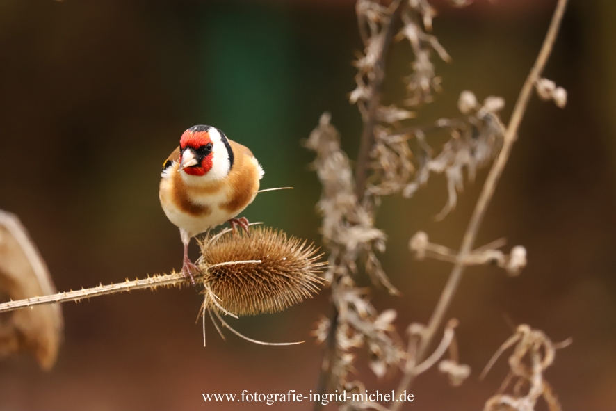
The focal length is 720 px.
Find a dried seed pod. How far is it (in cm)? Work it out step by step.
Position in the image: (263, 277)
Opposite edges: (201, 271), (321, 271)
Size in the image = 321 − 201 = 120 px
Physical size ≈ 6.3 cm
Distance = focal length × physical size ÷ size in the image = 720 × 6.3 ÷ 120 = 37.8 cm
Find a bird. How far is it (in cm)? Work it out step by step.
Position in the image: (207, 185)
Opposite edges: (182, 272), (222, 132)
Size in the image = √((222 − 182)² + (272 − 132)²) = 146 px
Physical size ≈ 7.6 cm
Distance = focal length × physical size ÷ size in the image = 720 × 7.6 ÷ 146 = 37.5 cm
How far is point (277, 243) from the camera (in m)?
0.38
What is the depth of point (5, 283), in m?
0.49
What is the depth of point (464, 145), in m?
0.41
